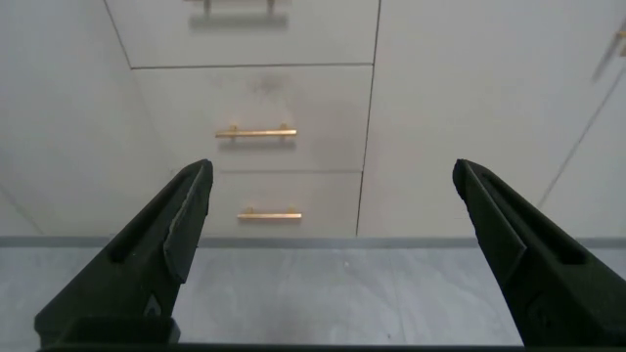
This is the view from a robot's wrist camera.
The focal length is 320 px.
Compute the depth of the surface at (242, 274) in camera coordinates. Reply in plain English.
The surface at (242, 274) sits about 0.815 m away.
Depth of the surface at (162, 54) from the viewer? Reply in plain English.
It's 0.480 m away.
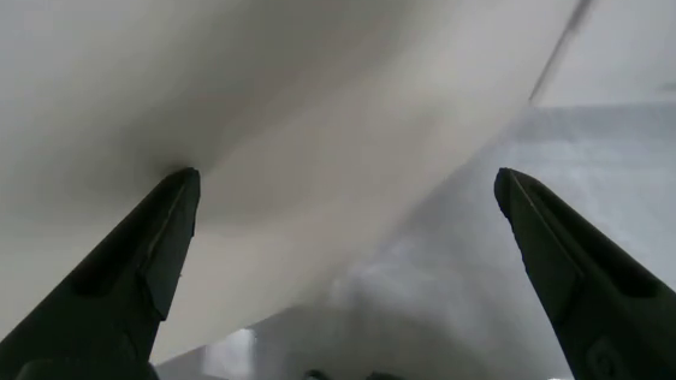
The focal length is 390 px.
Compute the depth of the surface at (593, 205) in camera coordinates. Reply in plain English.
The surface at (593, 205) sits about 0.598 m away.
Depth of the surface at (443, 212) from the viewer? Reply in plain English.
It's 0.669 m away.
